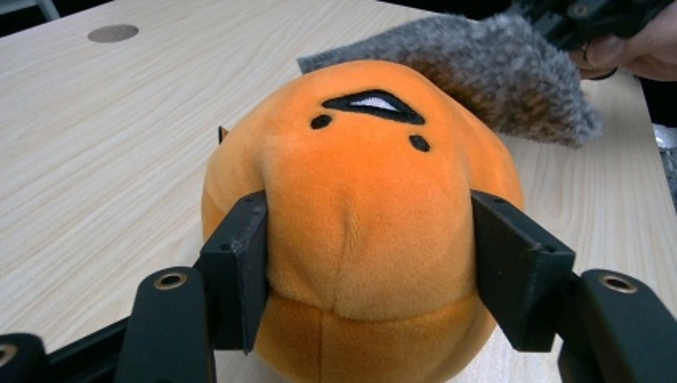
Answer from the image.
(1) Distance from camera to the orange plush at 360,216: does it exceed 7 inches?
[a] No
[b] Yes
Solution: a
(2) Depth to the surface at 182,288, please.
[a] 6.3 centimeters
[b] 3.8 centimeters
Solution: a
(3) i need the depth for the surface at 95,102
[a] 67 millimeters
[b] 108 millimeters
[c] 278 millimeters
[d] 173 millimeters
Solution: c
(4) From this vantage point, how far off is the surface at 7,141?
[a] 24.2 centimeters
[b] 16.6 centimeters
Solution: a
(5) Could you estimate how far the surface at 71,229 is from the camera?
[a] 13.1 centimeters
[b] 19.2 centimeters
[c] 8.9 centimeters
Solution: b
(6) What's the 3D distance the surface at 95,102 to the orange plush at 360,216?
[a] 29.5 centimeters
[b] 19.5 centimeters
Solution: a
